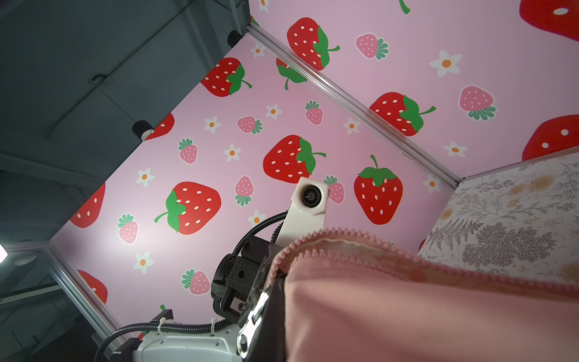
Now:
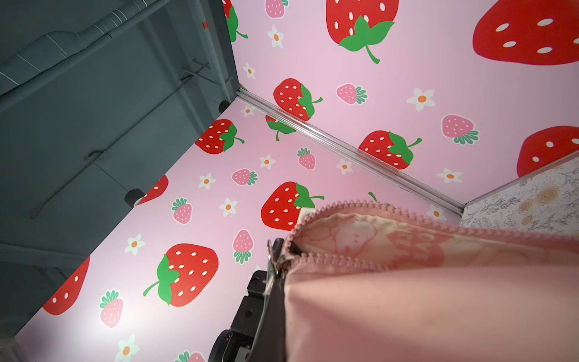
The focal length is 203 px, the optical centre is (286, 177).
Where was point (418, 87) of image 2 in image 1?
[445, 49]
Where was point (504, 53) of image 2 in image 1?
[551, 22]
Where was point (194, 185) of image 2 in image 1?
[200, 127]
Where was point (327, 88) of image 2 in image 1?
[347, 36]
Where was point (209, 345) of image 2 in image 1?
[213, 267]
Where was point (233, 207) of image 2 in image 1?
[237, 154]
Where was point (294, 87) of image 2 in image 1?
[310, 29]
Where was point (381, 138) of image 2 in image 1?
[394, 101]
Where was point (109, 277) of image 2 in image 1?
[124, 203]
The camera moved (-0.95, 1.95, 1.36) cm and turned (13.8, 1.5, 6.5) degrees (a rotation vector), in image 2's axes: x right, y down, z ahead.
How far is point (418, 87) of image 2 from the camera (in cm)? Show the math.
In image 1: (445, 49)
Lens distortion: small, but non-square pixels can throw off triangulation
Depth by eye ≈ 50.0 cm
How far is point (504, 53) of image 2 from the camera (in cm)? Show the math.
In image 1: (551, 22)
Lens distortion: small, but non-square pixels can throw off triangulation
Depth by eye ≈ 37.4 cm
